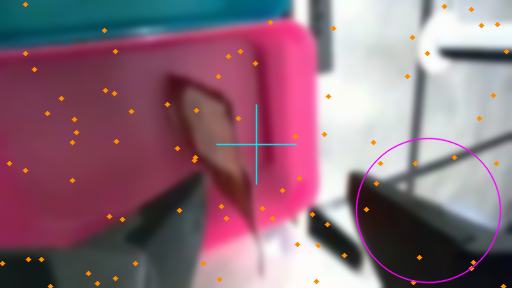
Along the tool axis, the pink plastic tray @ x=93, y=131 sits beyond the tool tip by 8.5 centimeters.
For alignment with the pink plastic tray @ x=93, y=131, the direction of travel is left.
